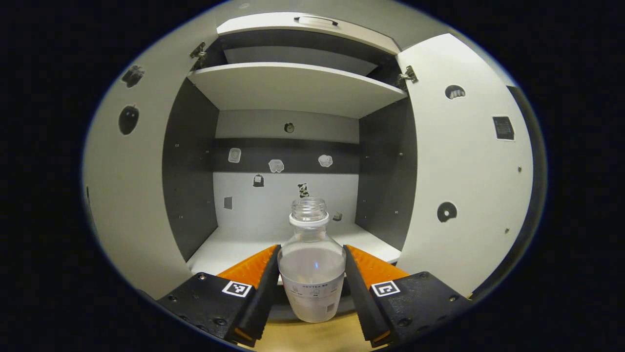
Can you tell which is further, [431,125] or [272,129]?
[272,129]

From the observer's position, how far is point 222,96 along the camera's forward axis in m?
0.305

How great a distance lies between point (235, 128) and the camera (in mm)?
419

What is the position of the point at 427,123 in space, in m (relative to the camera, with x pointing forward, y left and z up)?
(0.229, -0.229, 0.124)

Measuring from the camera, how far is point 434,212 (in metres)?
0.216

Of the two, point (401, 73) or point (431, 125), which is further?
point (401, 73)

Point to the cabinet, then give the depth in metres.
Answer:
(293, 93), 0.333 metres

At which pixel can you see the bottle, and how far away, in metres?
[312,274], 0.093 metres

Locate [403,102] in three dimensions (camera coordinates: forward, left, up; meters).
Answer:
(0.293, -0.222, 0.211)

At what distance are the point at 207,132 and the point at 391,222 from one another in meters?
0.561

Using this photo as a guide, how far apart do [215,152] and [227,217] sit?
0.239 m

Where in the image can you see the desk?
[312, 337]

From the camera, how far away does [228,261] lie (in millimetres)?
257

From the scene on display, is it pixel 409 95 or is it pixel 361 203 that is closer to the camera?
pixel 409 95

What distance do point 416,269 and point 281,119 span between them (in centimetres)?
57.5

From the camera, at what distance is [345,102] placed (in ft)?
1.254

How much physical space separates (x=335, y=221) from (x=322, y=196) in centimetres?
11.6

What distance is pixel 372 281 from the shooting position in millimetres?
72

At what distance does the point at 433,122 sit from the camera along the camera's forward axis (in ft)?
0.701

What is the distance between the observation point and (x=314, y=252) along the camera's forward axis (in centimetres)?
10.3
